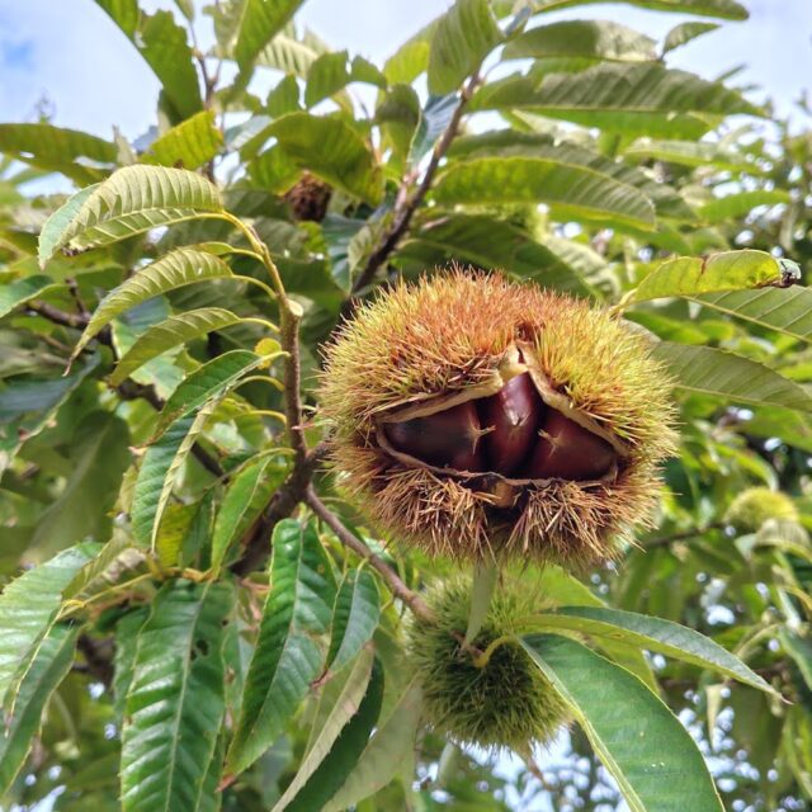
- gripper aperture needed for the spiky chestnut husk seen at (496, 456)?
Options: 0.197m | 0.097m | 0.400m
- 0.097m
- For the log: distance between the spiky chestnut husk seen at (496, 456) and the long narrow leaf seen at (286, 641)?
Options: 0.167m | 0.087m | 0.321m | 0.045m
- 0.087m
- Estimate the physical length of the brown chestnut nut seen at (510, 424) from the picture.
Options: 0.015m | 0.008m | 0.028m
- 0.028m
- Determine the physical width of the brown chestnut nut seen at (510, 424).
Options: 0.029m | 0.054m | 0.016m
- 0.016m
- Could you check which is nearer to the camera, the brown chestnut nut seen at (510, 424) or the thin twig seen at (410, 203)?
Options: the thin twig | the brown chestnut nut
- the brown chestnut nut
- How far does the camera sit from the long narrow leaf seen at (286, 641)?
Options: 0.197m | 0.414m
- 0.414m
